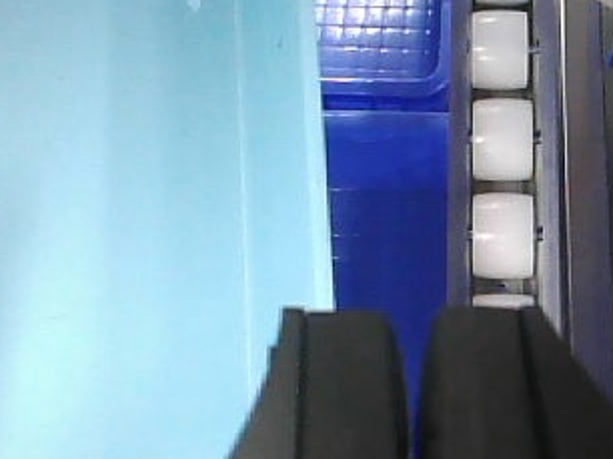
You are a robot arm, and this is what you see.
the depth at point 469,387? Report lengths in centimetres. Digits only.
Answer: 9.9
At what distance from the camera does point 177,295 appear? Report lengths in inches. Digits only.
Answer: 11.2
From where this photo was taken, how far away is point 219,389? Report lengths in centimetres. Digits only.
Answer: 28.5
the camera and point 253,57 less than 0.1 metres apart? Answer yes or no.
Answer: no
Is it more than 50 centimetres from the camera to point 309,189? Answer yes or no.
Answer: no
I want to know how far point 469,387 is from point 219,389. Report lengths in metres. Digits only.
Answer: 0.193
